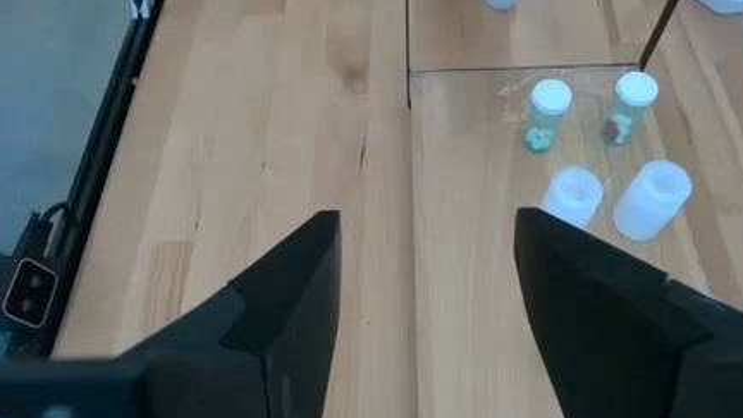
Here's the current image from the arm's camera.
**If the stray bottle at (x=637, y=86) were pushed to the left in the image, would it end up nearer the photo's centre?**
Yes.

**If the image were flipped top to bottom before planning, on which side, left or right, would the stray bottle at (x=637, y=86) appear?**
Right.

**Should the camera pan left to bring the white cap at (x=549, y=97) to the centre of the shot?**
No.

